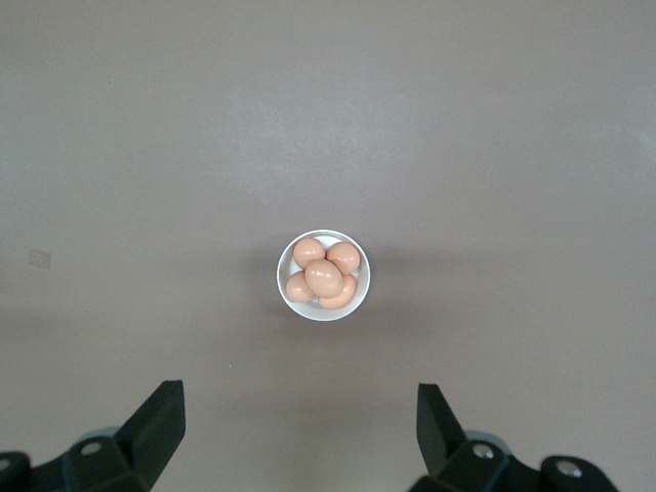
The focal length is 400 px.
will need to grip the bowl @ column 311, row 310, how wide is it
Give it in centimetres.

11.9 centimetres

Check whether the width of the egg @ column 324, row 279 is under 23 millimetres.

nope

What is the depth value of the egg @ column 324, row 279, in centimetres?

48.6 centimetres

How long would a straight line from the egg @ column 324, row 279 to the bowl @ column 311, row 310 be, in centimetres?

5.4 centimetres

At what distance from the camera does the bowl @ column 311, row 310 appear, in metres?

0.515 metres

